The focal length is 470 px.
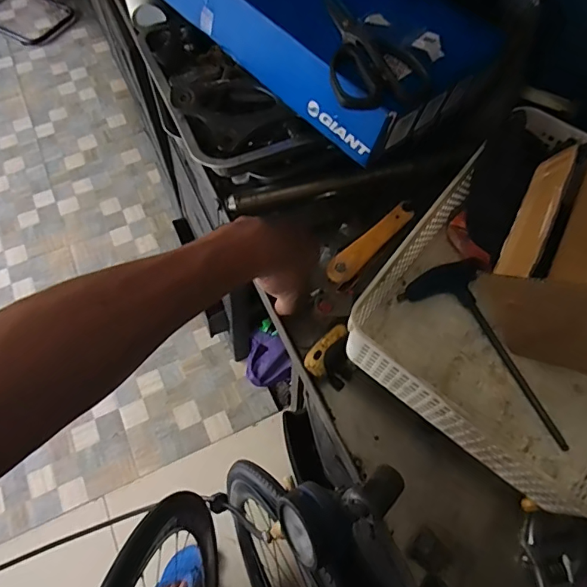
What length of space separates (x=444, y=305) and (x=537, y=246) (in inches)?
4.96

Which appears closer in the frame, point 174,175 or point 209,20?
point 209,20

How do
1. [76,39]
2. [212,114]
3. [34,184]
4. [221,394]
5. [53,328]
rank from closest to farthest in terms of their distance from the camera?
1. [53,328]
2. [212,114]
3. [221,394]
4. [34,184]
5. [76,39]

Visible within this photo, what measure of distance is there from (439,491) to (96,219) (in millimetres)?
1477

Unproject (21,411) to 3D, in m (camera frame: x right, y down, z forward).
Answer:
(-0.150, 0.065, 0.260)

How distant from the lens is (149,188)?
1.652m

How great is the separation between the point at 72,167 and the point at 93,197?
185mm

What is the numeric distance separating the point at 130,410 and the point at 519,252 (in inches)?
46.59

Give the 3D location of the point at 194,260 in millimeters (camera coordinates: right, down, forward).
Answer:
(-71, -23, 340)

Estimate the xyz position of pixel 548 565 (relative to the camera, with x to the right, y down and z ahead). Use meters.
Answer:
(0.215, 0.229, 0.397)

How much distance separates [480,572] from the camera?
1.327 ft

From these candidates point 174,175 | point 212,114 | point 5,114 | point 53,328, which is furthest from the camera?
point 5,114

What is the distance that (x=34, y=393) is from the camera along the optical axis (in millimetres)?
262

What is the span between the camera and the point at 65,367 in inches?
10.74

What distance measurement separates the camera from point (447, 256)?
0.508 m

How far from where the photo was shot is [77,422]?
127.4cm

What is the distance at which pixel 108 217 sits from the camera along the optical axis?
159.7cm

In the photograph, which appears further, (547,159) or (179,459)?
(179,459)

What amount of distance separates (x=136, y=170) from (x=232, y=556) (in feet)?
4.222

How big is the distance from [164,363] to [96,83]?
124.3cm

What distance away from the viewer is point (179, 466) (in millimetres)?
1253

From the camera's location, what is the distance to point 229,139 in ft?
1.632

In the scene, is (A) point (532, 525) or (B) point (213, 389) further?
(B) point (213, 389)
